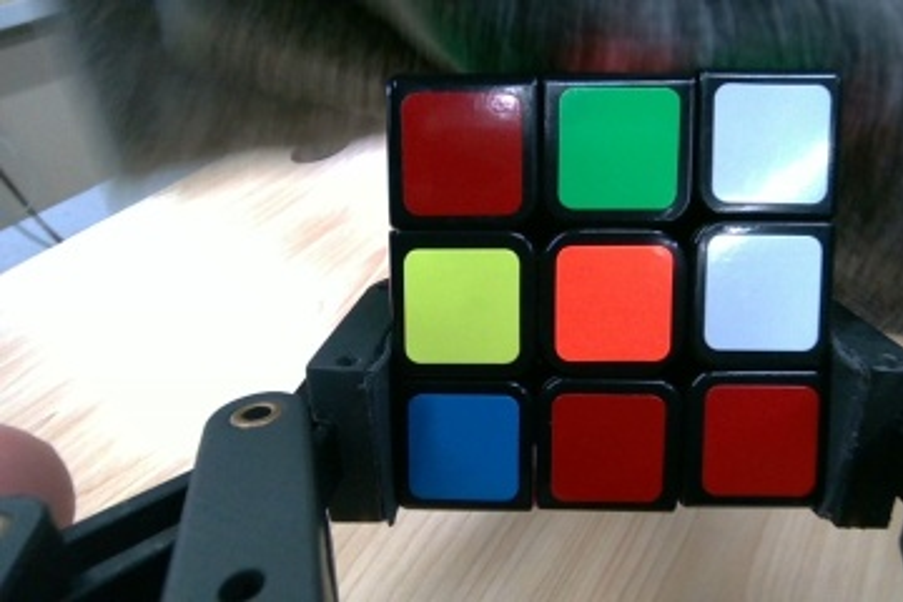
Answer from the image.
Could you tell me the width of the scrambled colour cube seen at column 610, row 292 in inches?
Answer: 2.5
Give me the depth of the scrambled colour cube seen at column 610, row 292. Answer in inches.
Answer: 3.1
